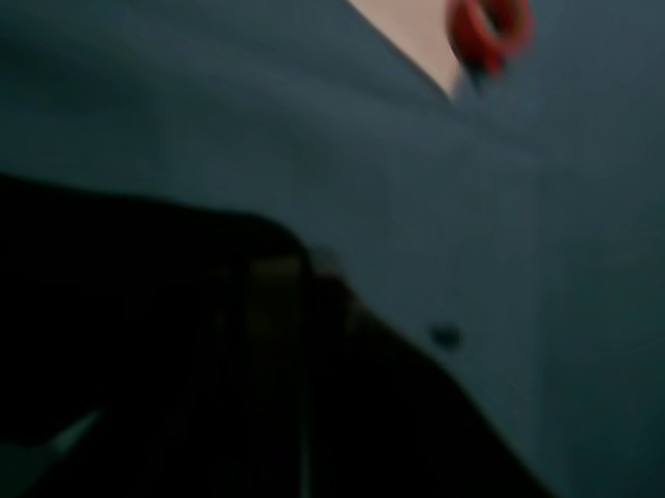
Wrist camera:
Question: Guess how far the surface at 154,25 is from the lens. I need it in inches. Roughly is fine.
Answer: 12 inches

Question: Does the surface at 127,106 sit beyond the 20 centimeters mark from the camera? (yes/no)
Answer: Yes

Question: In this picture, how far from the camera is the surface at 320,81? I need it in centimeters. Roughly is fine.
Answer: 35 centimeters

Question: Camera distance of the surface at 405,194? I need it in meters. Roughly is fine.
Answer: 0.36 meters

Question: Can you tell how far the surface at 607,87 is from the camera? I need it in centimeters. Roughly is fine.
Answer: 49 centimeters

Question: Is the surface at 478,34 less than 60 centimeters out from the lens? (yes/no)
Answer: Yes

